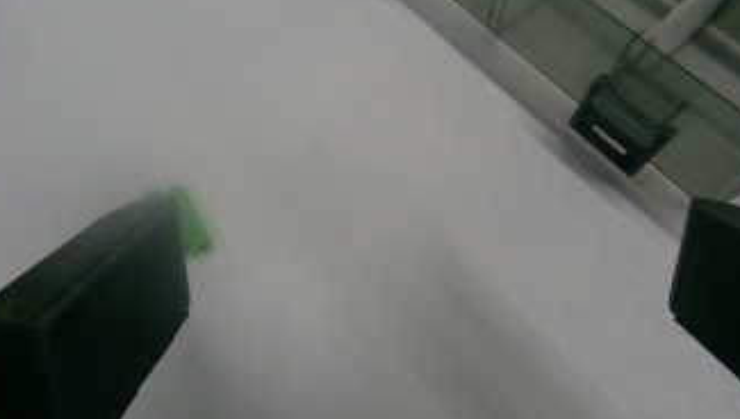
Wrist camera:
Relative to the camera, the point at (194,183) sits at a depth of 17.2 centimetres.
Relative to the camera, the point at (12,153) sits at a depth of 18.2 centimetres.
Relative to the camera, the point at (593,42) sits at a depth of 14.0 centimetres.
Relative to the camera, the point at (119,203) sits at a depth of 17.1 centimetres.
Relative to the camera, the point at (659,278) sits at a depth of 15.0 centimetres.
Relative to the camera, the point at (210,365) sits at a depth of 15.0 centimetres.
